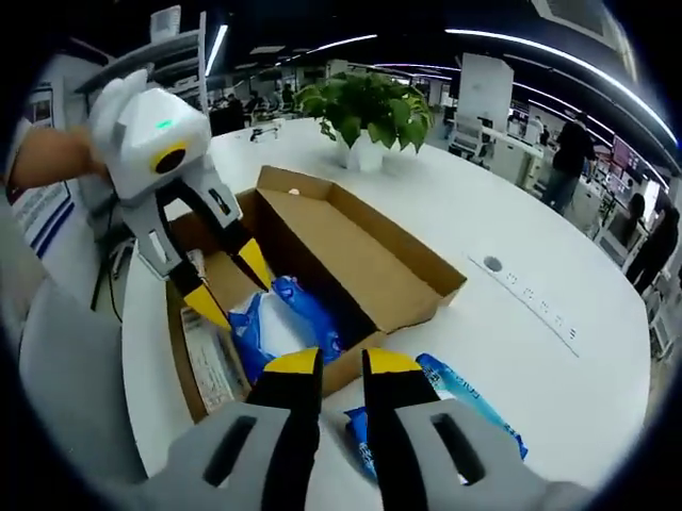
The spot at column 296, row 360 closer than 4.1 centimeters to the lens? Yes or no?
No.
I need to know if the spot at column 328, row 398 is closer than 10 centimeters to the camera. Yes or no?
No.
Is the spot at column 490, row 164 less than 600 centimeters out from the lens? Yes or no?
Yes.
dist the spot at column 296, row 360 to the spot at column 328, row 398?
13.4 centimeters.
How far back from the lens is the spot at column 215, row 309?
15.3 centimeters.
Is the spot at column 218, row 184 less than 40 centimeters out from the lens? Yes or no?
Yes.
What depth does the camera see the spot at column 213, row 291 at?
27.9 centimeters.
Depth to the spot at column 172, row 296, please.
18.0 centimeters.
